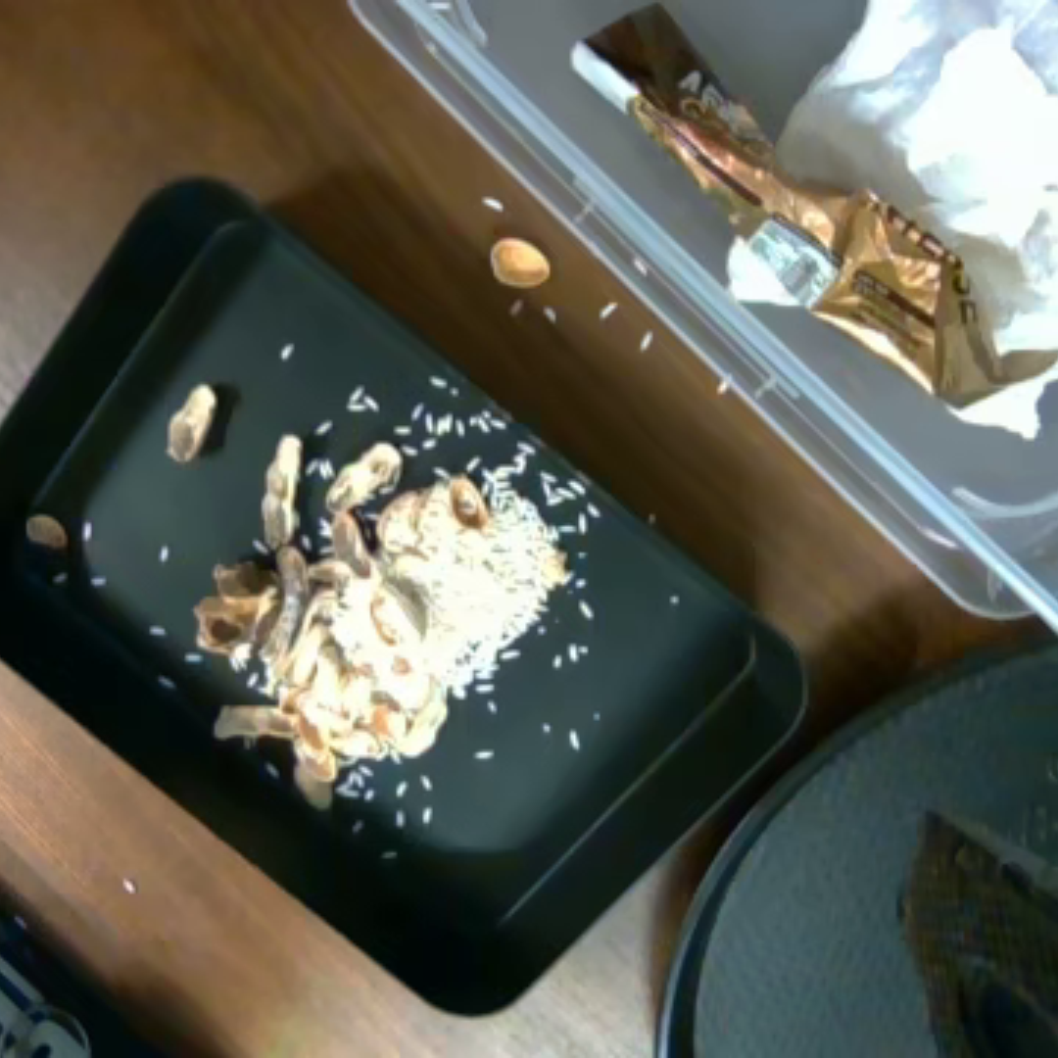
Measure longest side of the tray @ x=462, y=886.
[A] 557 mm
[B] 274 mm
B
